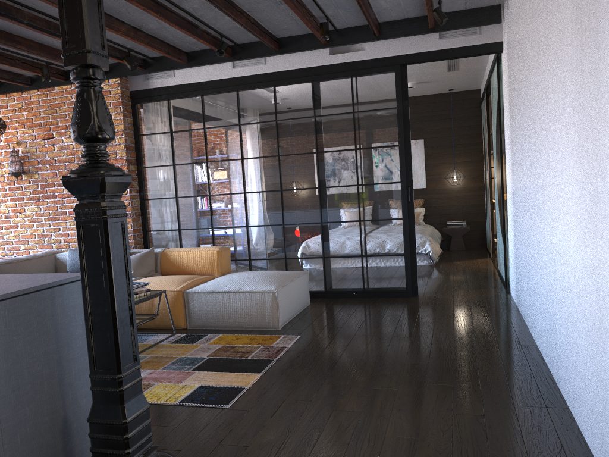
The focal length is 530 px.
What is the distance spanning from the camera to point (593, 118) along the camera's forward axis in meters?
1.92

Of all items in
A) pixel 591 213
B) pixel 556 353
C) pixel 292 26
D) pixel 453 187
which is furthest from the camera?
pixel 453 187

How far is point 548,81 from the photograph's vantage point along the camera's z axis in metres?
2.77

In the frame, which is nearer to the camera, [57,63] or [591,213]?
[591,213]

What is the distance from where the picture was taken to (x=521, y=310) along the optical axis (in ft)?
14.7

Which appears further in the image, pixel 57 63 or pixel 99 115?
pixel 57 63

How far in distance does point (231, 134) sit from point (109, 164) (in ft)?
12.7

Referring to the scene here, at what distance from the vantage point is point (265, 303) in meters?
4.48

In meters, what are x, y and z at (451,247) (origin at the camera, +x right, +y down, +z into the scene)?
(2.52, 0.27, 9.03)

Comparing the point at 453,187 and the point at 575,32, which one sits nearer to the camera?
the point at 575,32

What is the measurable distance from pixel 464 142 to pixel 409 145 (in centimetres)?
424

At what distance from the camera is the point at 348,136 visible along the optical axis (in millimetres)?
5497

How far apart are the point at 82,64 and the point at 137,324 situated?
8.31ft

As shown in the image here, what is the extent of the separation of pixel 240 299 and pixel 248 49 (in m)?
2.62

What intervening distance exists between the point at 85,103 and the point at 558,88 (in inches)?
83.6

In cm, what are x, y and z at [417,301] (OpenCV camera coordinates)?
(113, 69, 525)

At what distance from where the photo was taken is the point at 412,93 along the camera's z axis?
902cm

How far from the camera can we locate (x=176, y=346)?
4.16 m

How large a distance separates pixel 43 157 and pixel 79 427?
15.9ft

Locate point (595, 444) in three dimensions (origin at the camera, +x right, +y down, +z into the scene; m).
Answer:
(1.17, 0.85, 2.11)

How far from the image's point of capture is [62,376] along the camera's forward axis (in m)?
2.23

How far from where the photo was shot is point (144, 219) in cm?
623

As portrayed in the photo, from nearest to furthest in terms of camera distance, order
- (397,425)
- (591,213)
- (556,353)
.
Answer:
(591,213)
(397,425)
(556,353)
